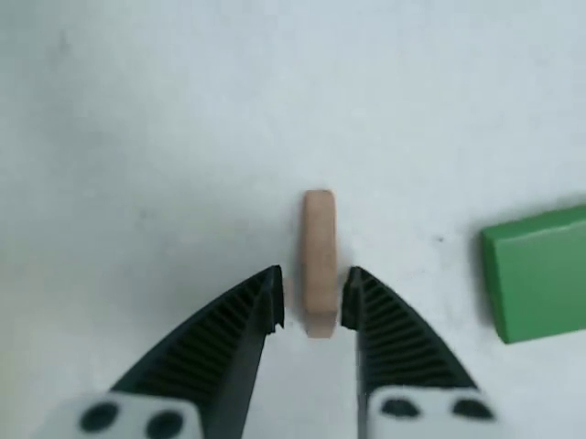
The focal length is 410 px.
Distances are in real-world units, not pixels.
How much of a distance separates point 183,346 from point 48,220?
6.4cm

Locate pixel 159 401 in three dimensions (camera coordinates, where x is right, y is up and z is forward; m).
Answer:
(-0.026, -0.033, 0.075)

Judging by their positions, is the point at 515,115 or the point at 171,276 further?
the point at 171,276

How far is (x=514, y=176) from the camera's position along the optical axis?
4.36 inches

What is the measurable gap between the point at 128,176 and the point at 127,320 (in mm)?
48

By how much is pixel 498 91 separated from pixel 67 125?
0.114 metres

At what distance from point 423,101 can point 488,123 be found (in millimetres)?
18

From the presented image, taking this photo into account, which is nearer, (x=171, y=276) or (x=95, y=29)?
(x=95, y=29)

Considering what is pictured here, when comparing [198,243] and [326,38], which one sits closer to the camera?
[326,38]

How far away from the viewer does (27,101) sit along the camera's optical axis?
0.112 m

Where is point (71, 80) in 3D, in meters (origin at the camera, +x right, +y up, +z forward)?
(-0.061, 0.037, 0.109)

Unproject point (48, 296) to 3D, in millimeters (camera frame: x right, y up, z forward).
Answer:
(-81, -25, 133)

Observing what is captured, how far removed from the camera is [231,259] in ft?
0.407

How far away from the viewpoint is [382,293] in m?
0.111

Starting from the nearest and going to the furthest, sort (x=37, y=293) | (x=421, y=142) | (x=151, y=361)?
(x=151, y=361)
(x=421, y=142)
(x=37, y=293)

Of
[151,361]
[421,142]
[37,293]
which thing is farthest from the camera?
[37,293]

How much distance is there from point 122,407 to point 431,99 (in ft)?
0.317

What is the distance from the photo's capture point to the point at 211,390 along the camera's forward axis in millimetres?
83

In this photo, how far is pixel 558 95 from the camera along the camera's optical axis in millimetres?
104

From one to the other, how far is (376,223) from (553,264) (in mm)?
47

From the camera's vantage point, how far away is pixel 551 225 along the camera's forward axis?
10.7 cm

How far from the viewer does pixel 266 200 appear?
117 mm

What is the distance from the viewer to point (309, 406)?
14.1 cm
